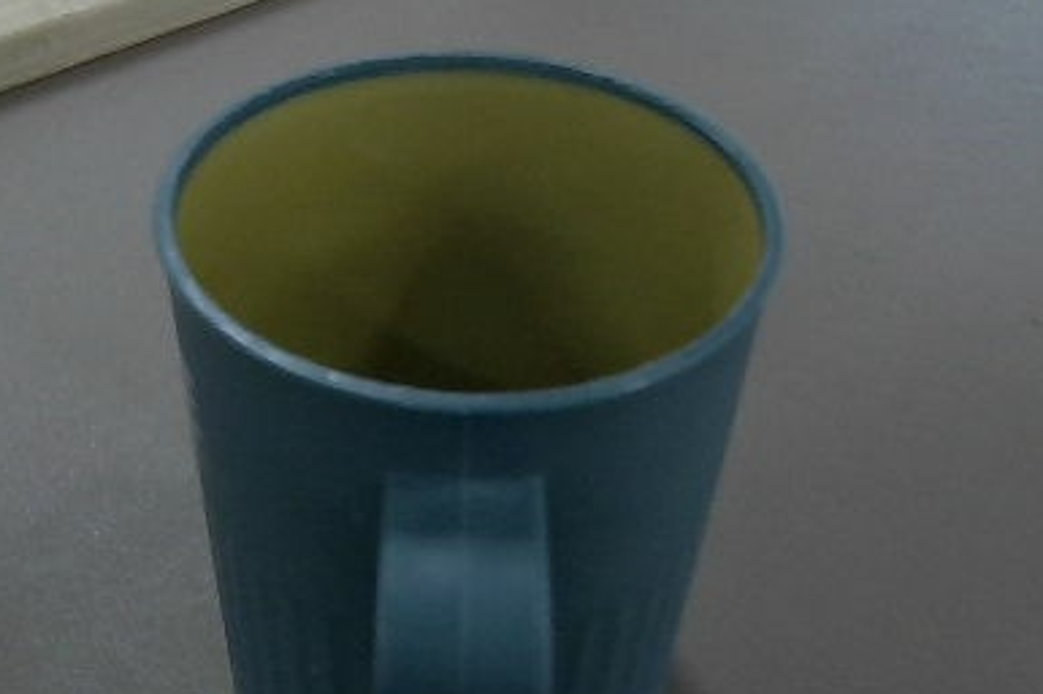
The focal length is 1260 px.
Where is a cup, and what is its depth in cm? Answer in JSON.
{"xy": [472, 277], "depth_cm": 21.7}
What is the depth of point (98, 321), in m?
0.296
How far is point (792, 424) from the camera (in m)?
0.278
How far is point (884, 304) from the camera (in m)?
0.314
